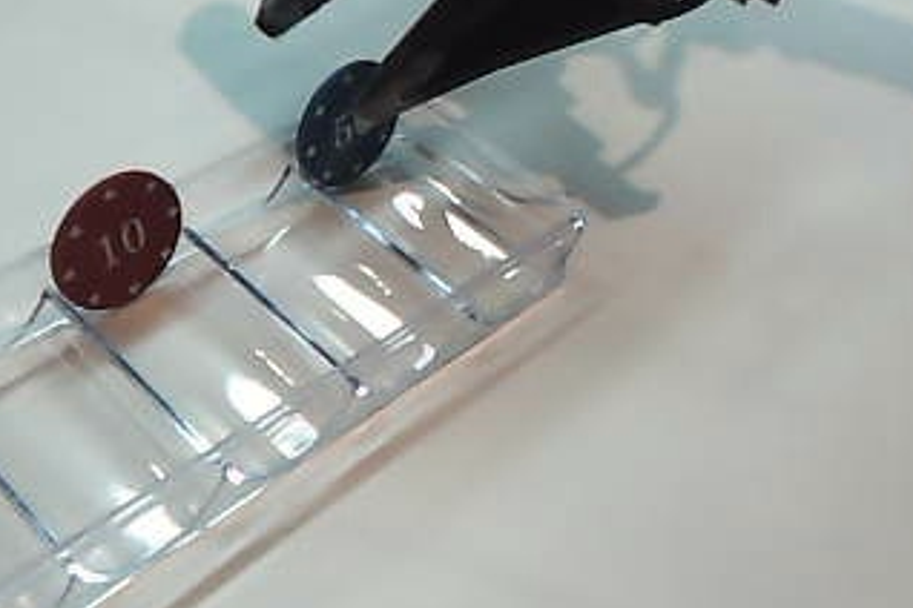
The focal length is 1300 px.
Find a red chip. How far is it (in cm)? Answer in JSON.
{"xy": [119, 236], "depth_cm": 31.6}
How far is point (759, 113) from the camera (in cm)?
42.6
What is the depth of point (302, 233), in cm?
36.0
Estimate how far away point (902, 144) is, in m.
0.42
